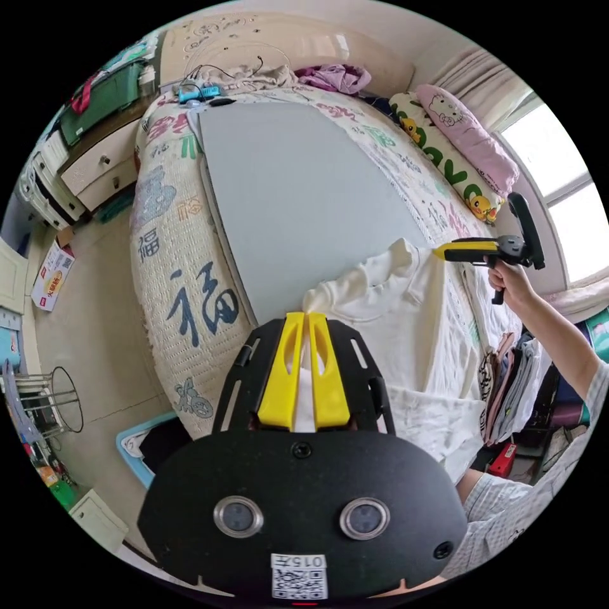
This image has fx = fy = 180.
From where the picture was taken, point <405, 183> is about 349 mm away.
The estimated depth of point <337, 210> from the camera is 254 mm.
Measured in 3D, the distance from point <226, 275> to point <405, 183> is 478 mm.
The distance between the lens and point <262, 216> is 217 mm.
distance from point <231, 247> to point <262, 216> is roughly 62 mm
Of point <367, 209> and point <399, 430>, the more remote from the camera is point <367, 209>.
Point <231, 247> has a depth from the camera of 199 mm.
Relative to the camera, point <226, 275> sits at a depth of 203 mm.
